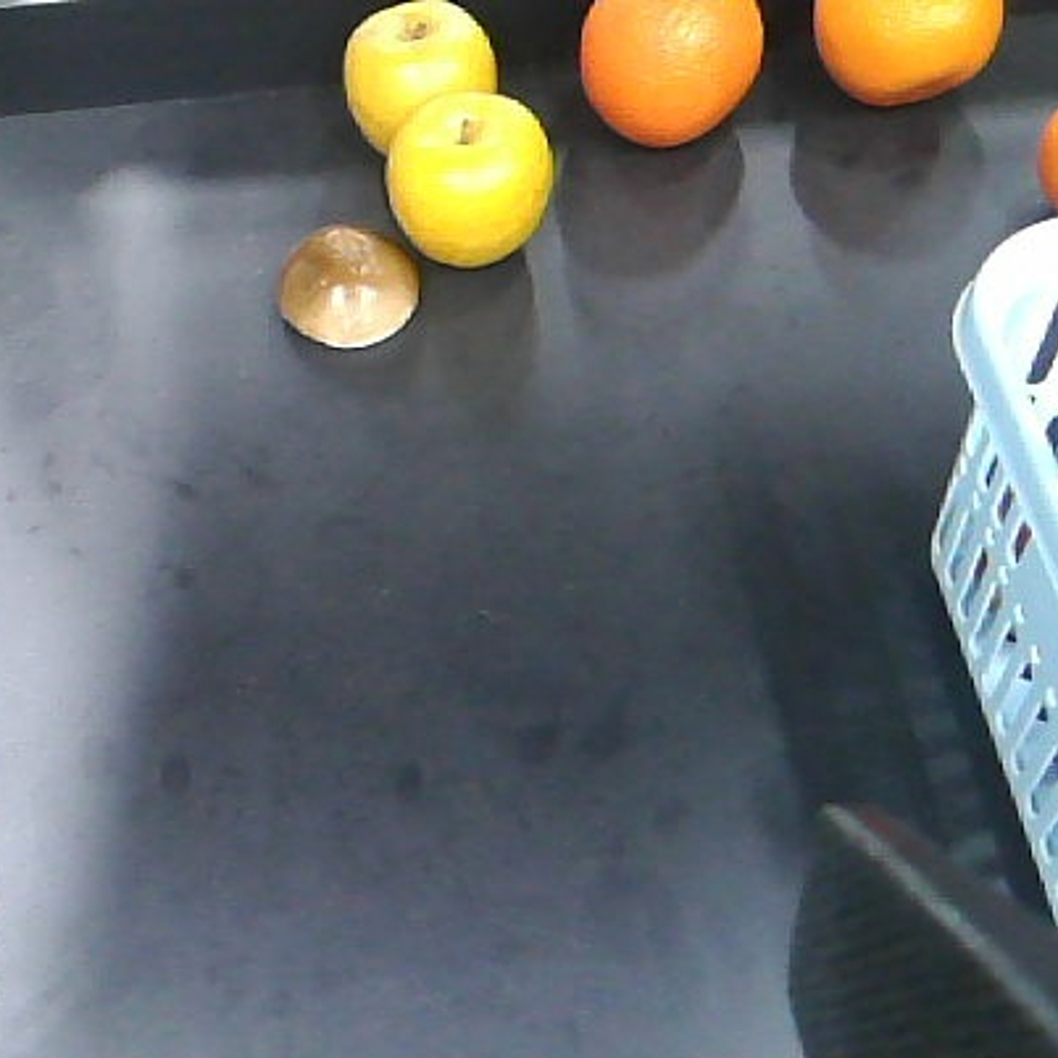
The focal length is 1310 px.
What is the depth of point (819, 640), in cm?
51.7
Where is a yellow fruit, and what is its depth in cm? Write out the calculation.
Position in the image: (469, 164)
Edge pixels: (468, 93), (468, 267)
Apparent size = 267 − 93 = 174 px
Physical size ≈ 8.1 cm
Depth = focal length × physical size ÷ apparent size = 1310 × 8.1 ÷ 174 = 61.0 cm
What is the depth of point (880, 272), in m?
0.63
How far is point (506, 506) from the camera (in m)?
0.57
